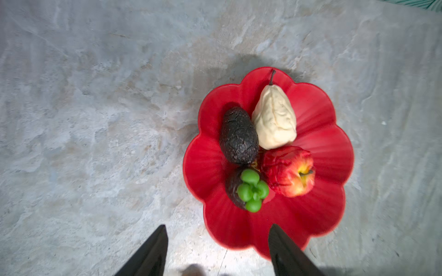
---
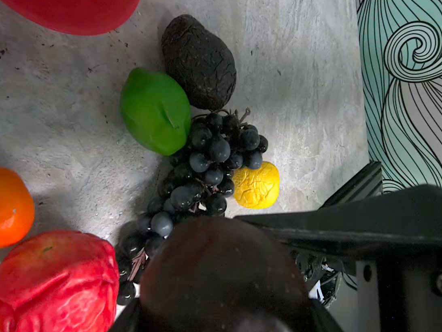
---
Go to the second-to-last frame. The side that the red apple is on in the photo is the right.
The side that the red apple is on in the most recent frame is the left.
